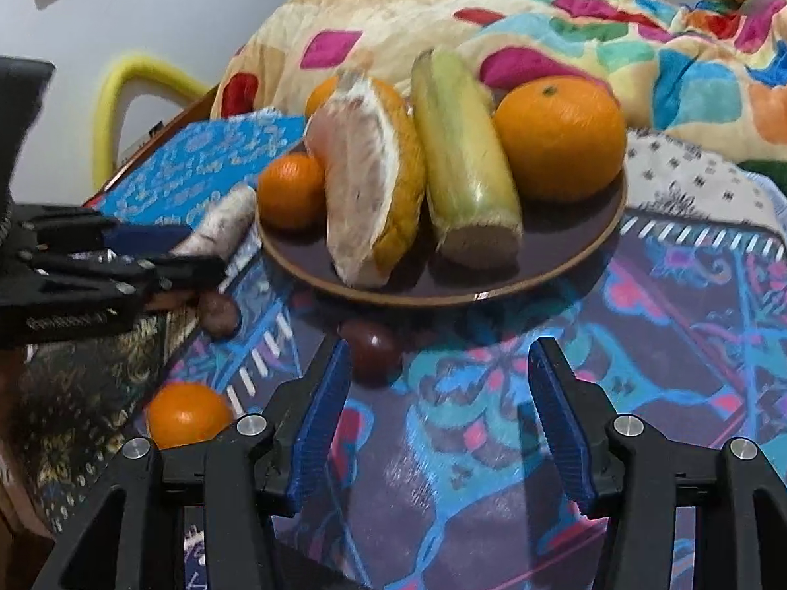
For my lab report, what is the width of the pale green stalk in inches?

The physical width of the pale green stalk comes out to 1.2 inches.

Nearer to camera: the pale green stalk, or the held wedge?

Checking the pale green stalk against the held wedge, the one with less depth is the pale green stalk.

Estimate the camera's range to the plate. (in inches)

The image puts the plate at a depth of 6.0 inches.

